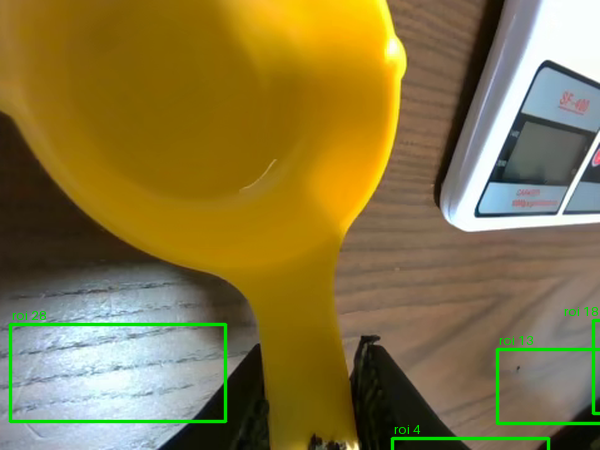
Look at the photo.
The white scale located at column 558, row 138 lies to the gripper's right.
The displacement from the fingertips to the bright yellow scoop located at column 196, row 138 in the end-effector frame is 27 mm to the left, 50 mm up and 17 mm forward.
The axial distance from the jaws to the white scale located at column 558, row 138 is 82 mm.
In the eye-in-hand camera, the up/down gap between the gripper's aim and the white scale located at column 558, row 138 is 34 mm up.
